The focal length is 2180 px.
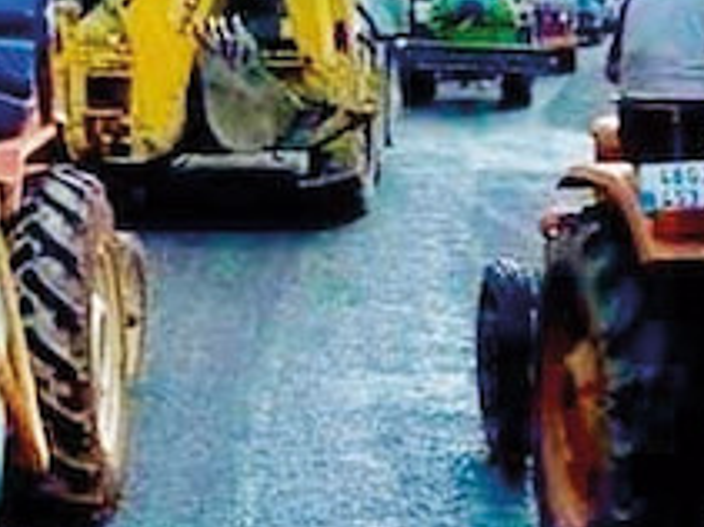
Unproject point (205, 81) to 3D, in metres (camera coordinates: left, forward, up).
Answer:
(0.85, 12.65, 1.06)

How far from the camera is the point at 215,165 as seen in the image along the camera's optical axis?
47.7 feet

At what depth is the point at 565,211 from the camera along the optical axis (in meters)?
6.20

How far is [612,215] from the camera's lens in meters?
5.66

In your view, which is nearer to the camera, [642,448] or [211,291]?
[642,448]

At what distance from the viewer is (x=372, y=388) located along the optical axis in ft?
28.0

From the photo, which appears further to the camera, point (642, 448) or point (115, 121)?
point (115, 121)

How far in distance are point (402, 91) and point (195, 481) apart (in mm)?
16033

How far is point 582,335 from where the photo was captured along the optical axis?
589cm

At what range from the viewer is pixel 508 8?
2265 cm

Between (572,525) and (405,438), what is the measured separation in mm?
1922

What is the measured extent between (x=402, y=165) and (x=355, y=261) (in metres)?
4.97

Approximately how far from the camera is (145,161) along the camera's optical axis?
41.6ft

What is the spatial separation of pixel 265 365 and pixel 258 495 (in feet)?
6.66

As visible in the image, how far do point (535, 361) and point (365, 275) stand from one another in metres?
4.88

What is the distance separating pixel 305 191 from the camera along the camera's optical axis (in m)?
13.6

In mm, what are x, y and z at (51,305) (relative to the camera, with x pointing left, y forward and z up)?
(890, 6440, -124)

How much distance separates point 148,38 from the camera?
1230cm

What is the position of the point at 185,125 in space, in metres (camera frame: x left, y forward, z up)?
(0.97, 12.63, 0.80)

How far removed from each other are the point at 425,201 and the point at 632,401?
9153mm
